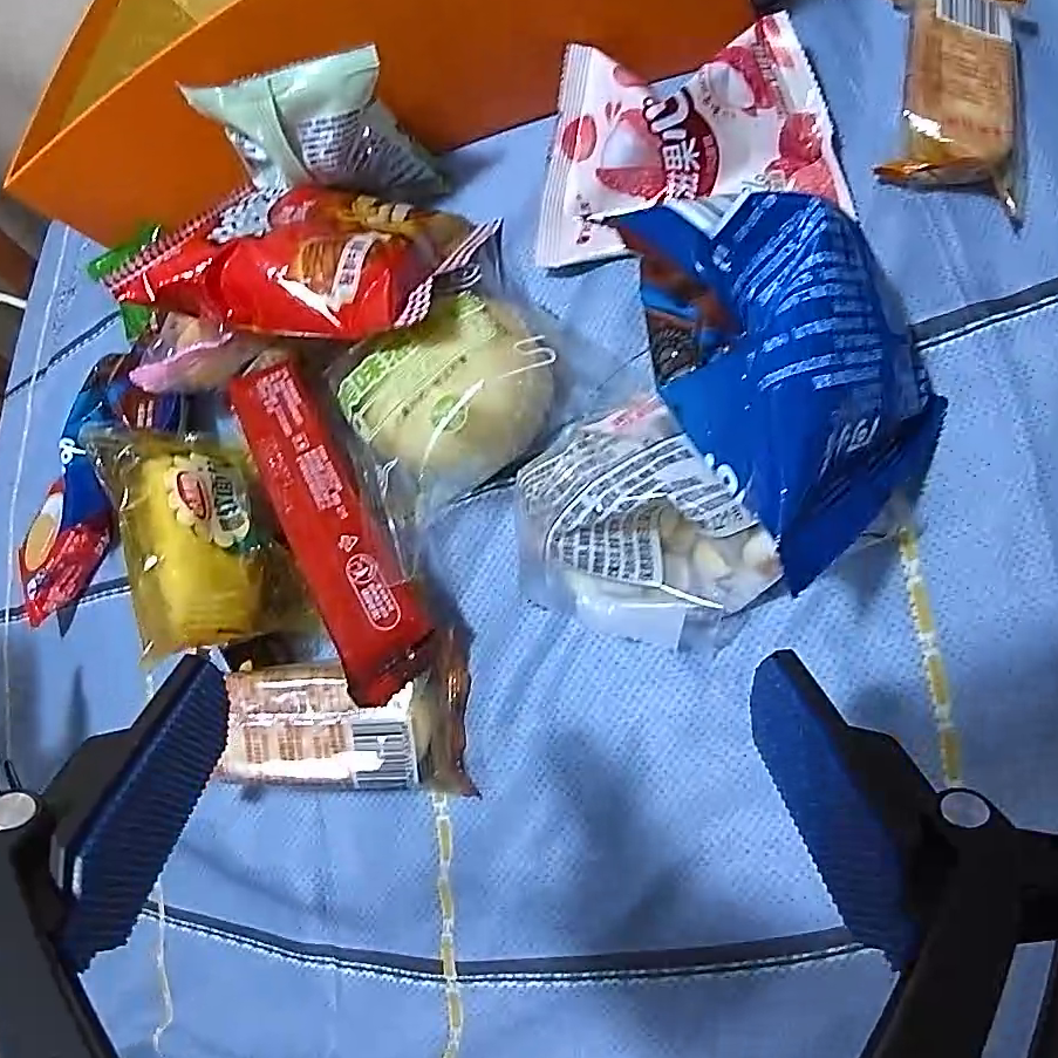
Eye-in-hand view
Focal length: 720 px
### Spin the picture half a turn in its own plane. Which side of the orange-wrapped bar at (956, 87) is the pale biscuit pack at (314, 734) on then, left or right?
right

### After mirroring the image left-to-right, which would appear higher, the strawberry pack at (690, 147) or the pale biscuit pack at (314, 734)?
the strawberry pack

